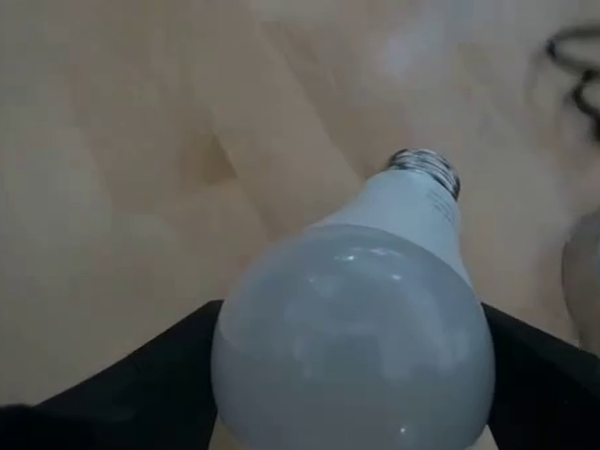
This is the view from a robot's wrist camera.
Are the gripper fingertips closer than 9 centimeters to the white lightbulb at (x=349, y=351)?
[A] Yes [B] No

A

